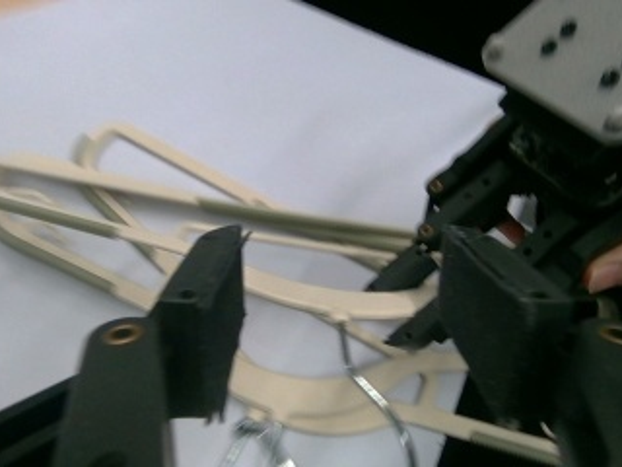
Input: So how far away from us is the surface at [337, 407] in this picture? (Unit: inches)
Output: 8.5 in
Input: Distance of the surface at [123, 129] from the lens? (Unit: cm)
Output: 31.6 cm
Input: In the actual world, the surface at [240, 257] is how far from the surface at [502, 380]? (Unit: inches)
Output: 2.2 in
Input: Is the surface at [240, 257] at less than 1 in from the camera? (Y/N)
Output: N
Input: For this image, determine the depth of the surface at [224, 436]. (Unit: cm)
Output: 19.9 cm
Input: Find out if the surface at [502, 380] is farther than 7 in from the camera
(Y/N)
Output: N
